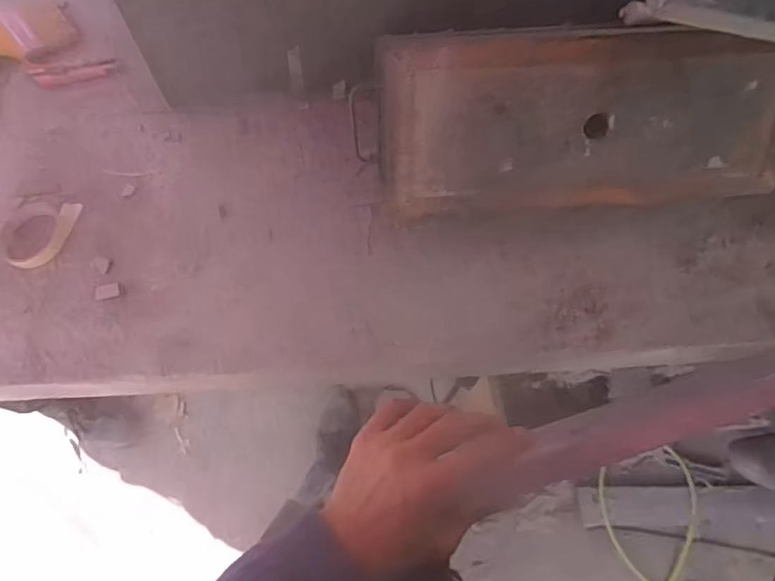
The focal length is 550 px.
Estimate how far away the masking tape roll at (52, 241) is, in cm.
77.2
